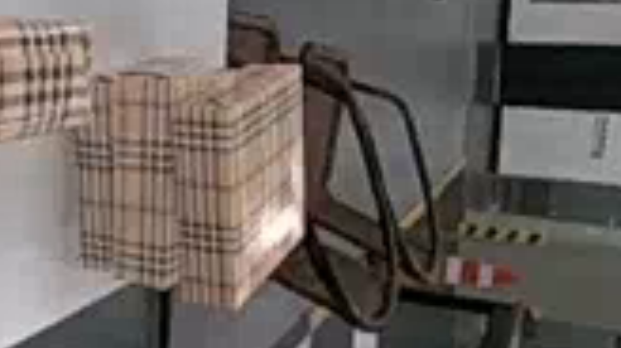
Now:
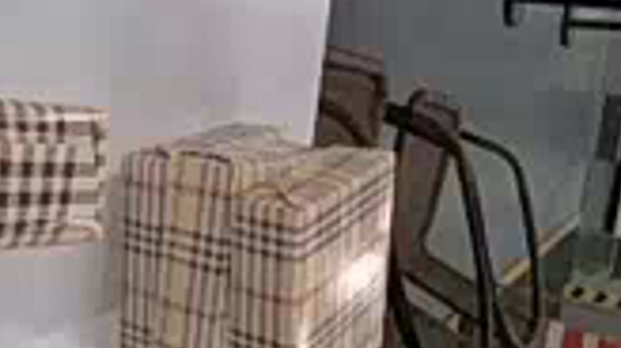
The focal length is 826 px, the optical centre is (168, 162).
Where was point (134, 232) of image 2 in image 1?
[86, 152]
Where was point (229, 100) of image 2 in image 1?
[150, 40]
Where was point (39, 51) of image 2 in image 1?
out of view
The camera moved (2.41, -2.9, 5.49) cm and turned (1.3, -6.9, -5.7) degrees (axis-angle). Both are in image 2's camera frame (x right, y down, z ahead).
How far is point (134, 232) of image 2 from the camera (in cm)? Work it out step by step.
Match in image 1: (86, 152)
Lens distortion: small
Without the rotation = (86, 152) rotated by (-1.3, 6.9, 5.7) degrees = (186, 168)
Parallax in y = 168 - 232 = -64 px
Pixels from centre = 168 - 162 = 6 px
Depth = (focal length * move down - pixels from centre * move ahead) / parallax = (826 * (-2.9) - 6 * 5.49) / (-64) = (-2395.4 - 32.94) / (-64) = -2428.34 / (-64) = 37.9 cm
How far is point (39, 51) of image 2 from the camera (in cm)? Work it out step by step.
Match in image 1: out of view, so can't triangulate
Depth by eye ~ 31.5 cm
